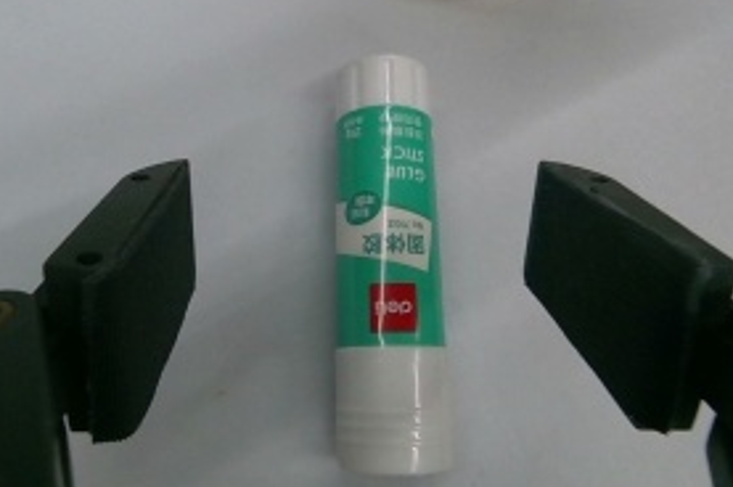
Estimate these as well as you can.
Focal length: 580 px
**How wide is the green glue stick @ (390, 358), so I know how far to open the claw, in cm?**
2.4 cm

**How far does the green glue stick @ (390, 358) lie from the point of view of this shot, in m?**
0.127 m

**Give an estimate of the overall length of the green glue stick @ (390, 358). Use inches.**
3.8 in

